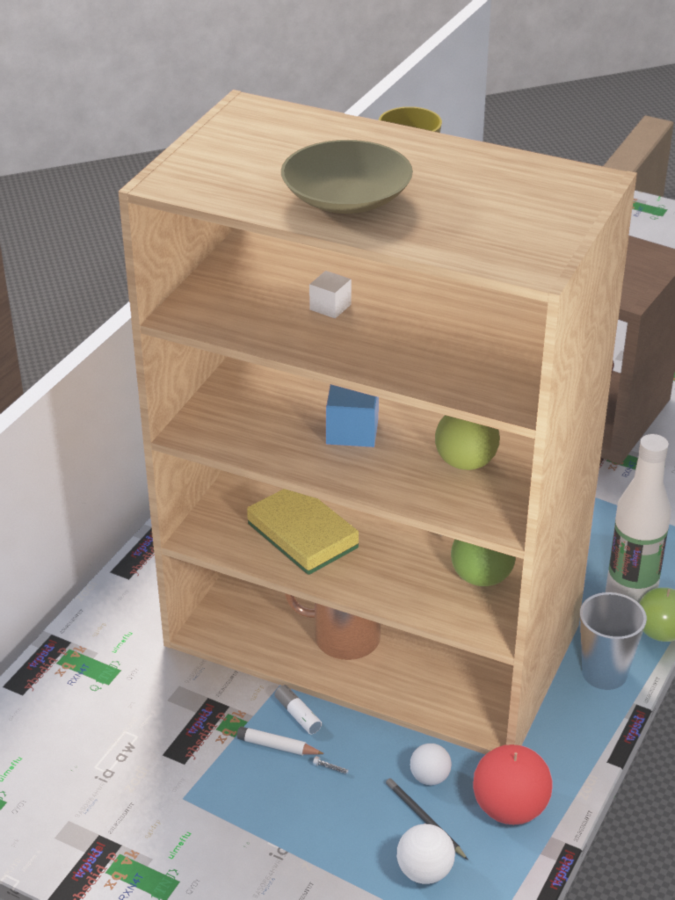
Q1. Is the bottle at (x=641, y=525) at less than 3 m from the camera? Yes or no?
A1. yes

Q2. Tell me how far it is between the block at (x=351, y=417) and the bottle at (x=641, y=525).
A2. About 0.39 m apart.

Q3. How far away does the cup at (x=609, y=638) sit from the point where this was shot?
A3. 1.72 m from the camera.

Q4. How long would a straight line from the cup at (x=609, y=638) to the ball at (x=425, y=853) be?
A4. 0.33 m or so.

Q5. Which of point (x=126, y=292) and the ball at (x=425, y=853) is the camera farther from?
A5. Point (x=126, y=292) sits farther back.

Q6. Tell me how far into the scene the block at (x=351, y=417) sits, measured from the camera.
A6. Around 1.62 m.

